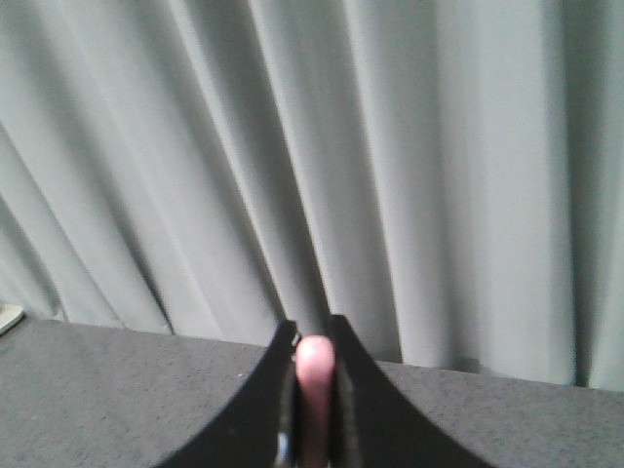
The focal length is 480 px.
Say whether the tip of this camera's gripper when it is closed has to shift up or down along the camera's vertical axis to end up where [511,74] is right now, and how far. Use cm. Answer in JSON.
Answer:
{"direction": "up", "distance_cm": 15.3}

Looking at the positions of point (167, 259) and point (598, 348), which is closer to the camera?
point (598, 348)

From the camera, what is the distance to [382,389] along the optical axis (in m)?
0.080

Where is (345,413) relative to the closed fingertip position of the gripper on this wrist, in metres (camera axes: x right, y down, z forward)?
(0.003, -0.002, -0.040)

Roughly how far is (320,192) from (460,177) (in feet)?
0.482

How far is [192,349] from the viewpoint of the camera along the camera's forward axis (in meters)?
0.699

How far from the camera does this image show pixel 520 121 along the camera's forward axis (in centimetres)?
40.9

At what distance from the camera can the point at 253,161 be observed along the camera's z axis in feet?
1.744

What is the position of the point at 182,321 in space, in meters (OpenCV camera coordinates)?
(-0.190, 0.148, 0.725)

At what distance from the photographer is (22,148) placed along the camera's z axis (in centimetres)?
61.5

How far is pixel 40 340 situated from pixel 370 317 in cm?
56.2

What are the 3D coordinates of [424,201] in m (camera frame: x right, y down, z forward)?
(0.118, -0.022, 0.491)

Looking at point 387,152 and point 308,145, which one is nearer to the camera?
point 387,152

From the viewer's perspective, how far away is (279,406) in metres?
0.076

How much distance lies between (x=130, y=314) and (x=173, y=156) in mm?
314

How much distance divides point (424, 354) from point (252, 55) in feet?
1.294

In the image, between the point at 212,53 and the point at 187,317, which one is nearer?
the point at 212,53

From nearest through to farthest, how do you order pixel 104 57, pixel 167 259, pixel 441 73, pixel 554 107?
pixel 554 107, pixel 441 73, pixel 104 57, pixel 167 259

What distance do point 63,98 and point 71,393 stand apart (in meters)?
0.396

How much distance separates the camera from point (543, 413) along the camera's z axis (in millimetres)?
487

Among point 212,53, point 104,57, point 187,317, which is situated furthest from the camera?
point 187,317

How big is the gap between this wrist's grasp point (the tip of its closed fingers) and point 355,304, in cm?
49.3

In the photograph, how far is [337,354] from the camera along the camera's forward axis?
0.302ft

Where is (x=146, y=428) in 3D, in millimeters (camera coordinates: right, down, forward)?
(-195, 248, 583)

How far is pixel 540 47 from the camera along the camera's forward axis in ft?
1.226

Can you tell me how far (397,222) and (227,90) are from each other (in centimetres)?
22.1

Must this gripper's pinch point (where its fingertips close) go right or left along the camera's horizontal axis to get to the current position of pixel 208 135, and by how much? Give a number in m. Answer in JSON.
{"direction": "left", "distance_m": 0.120}
